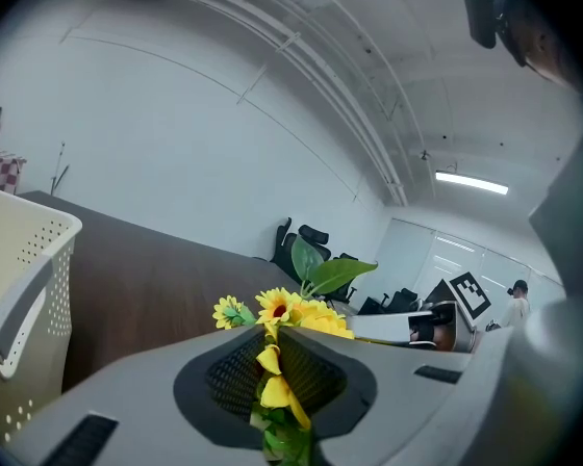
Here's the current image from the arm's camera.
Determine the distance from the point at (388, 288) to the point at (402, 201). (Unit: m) 1.888 m
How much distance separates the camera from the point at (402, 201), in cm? 310.1 cm
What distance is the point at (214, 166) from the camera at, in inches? 56.8 in
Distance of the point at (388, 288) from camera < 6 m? yep
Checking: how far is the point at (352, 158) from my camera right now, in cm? 255.2 cm
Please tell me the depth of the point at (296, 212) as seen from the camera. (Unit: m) 2.131 m
